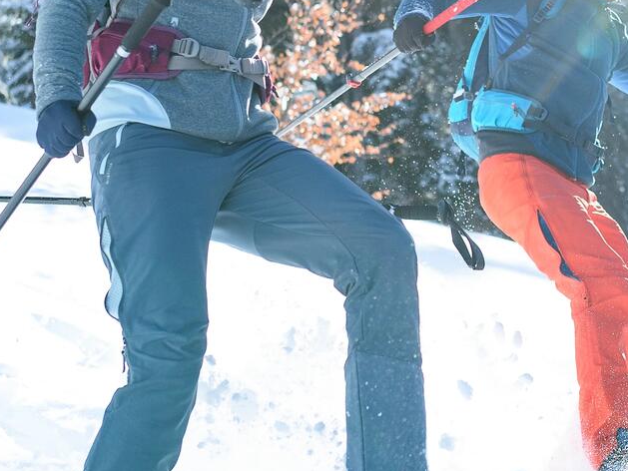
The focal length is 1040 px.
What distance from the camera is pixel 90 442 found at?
380 cm

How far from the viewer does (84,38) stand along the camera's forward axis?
2563 mm

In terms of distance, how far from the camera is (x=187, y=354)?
8.10 ft

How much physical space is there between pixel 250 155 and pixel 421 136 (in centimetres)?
1305

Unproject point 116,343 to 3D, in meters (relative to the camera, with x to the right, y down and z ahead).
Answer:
(-0.85, 0.47, 4.83)

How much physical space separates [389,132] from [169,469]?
12.9 m

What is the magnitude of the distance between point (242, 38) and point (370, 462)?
1142 mm

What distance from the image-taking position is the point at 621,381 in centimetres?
347

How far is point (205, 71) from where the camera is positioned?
2663mm

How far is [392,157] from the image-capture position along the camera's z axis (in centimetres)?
1564

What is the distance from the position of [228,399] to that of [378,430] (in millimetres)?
1718

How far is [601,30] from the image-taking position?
4.00 meters

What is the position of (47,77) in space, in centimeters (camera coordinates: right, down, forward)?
(-60, -37, 250)

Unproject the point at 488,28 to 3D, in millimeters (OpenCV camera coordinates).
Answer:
(692, -821, 4019)

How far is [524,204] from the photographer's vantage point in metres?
3.74

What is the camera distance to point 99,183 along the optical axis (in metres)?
2.66

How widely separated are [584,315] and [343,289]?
120 cm

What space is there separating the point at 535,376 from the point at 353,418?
8.81 feet
